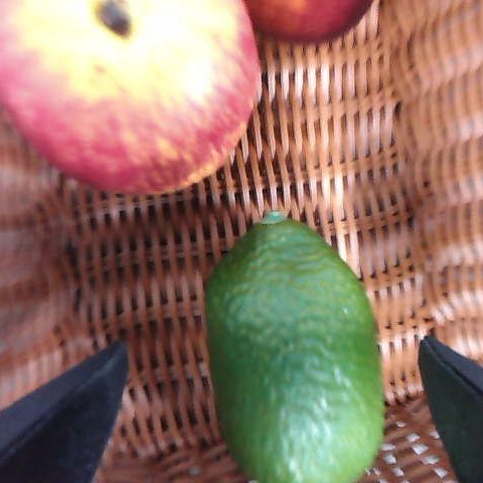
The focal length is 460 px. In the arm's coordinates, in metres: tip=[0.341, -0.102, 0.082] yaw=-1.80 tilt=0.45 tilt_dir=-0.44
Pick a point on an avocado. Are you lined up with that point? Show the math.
Avocado: pixel (293, 351)
Where the gripper would land: (278, 352)
Offset right in the image ≈ 0.004 m
Offset up in the image ≈ 0.001 m
Image right, in the arm's axes = (cos(yaw), sin(yaw)) = (cos(-1.80), sin(-1.80)) = (-0.227, -0.974)
Image up, in the arm's axes = (-sin(yaw), cos(yaw)) = (0.974, -0.227)
Move = offset right · image right + offset up · image up = 0.004 · (-0.227, -0.974) + 0.001 · (0.974, -0.227) = (0.000, -0.004) m
Goal = tip + move = (0.341, -0.102) + (0.000, -0.004) = (0.341, -0.106) m
Distance to move = √(0.000² + (-0.004)²) = 0.004 m
Lined up (within 0.02 m)? 0.004 < 0.02, so yes
